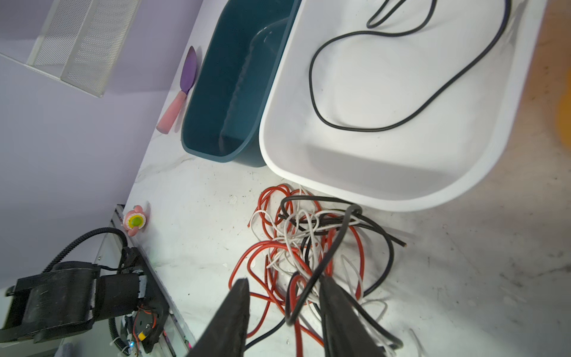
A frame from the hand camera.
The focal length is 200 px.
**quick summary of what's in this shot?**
A dark gripper is over a pile of red, white and black cables on a pale surface, next to a white bin and a teal bin.

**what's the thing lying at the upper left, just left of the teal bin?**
It's a small tool with a pink handle and a purple head.

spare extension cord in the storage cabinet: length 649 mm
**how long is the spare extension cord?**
649 mm

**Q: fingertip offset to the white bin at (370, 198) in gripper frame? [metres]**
The move is 0.054 m right, 0.022 m up and 0.037 m forward.

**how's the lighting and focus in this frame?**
Well lit, slightly soft focus

